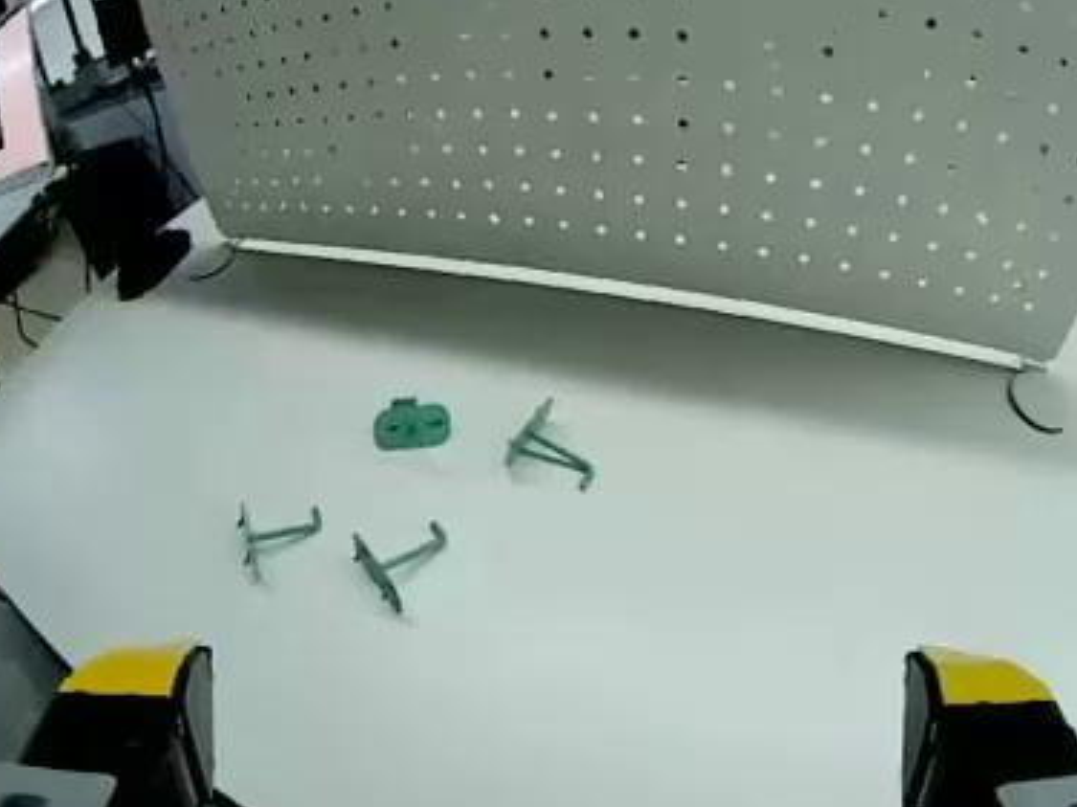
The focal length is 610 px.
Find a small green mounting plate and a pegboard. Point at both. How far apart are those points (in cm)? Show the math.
Small green mounting plate: pixel (412, 426), depth ~ 33.2 cm
Pegboard: pixel (745, 4), depth ~ 25.0 cm
Difference in the image plane ~ 27.4 cm
Depth difference = 33.2 - 25.0 = 8.2 cm
Total distance = sqrt(difference in the image plane**2 + depth difference**2) = sqrt(27.4**2 + 8.2**2) = 28.6 cm
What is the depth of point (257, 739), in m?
0.21
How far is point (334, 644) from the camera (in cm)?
24.8
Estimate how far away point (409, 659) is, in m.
0.24
